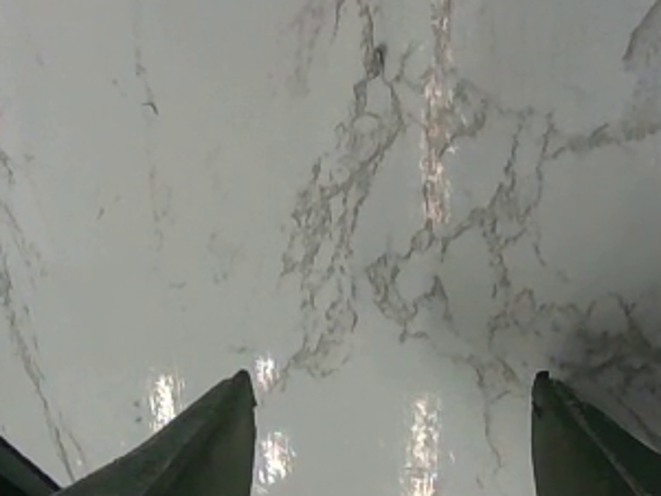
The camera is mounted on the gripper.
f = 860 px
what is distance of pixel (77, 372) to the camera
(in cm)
I'd say 28.8 cm.

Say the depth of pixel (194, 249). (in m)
Estimated at 0.216 m.

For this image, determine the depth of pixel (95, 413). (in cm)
About 28.8 cm from the camera.

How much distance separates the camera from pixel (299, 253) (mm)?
Its depth is about 187 mm.

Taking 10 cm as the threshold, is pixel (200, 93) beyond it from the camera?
yes

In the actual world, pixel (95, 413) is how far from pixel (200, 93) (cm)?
Roughly 13.7 cm in a straight line.

